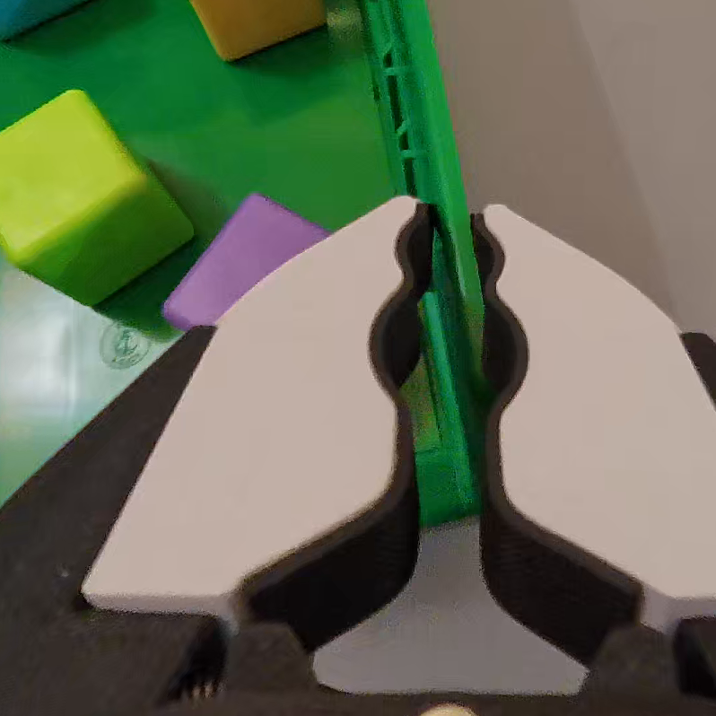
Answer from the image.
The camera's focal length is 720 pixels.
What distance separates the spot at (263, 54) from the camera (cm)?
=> 25.8 cm.
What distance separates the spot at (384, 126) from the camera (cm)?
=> 23.9 cm.
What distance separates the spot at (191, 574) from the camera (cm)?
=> 7.2 cm.
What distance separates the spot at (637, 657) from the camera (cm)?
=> 6.0 cm.
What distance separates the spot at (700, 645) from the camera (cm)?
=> 6.1 cm.
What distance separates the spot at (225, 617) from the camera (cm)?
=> 6.9 cm.
